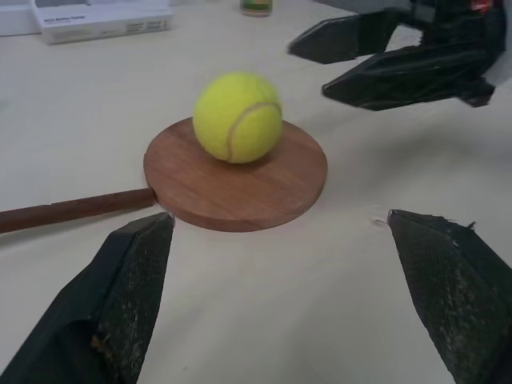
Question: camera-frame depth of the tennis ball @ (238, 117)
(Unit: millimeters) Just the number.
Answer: 208

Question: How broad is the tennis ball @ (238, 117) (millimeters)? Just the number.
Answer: 62

